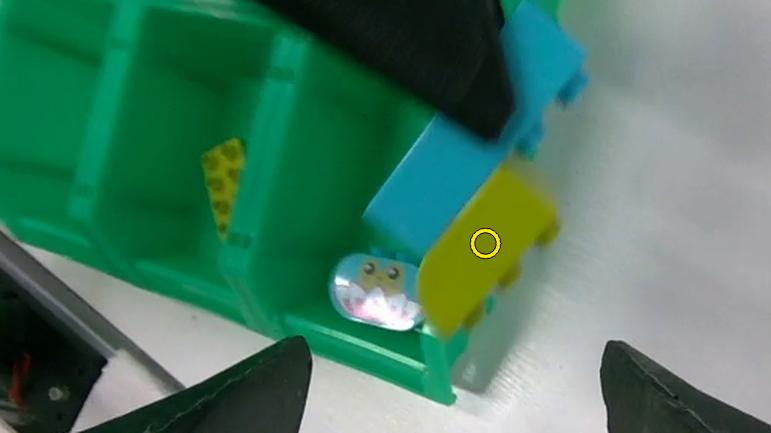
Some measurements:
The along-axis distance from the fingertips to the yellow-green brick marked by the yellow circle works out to 2 centimetres.
